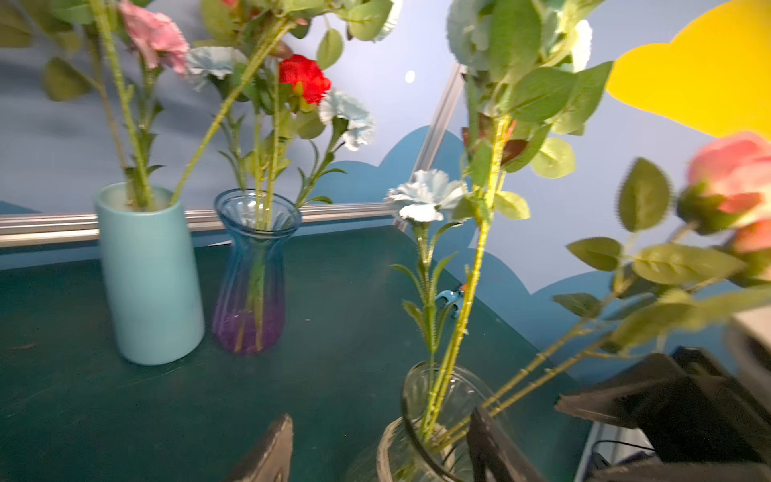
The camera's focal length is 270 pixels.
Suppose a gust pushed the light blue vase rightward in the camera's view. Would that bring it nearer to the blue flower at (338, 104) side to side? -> yes
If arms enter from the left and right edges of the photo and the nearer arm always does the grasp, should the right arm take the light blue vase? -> no
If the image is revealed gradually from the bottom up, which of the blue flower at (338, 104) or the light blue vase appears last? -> the blue flower
